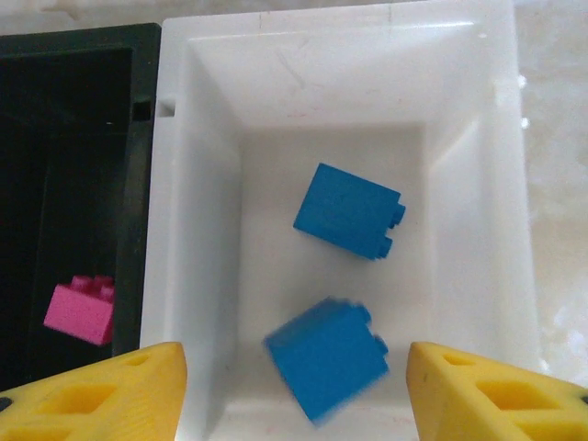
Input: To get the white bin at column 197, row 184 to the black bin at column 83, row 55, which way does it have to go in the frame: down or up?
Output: Up
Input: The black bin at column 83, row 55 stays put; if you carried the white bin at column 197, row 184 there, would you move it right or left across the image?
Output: Left
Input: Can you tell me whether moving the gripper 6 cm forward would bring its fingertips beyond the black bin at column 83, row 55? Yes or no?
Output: No
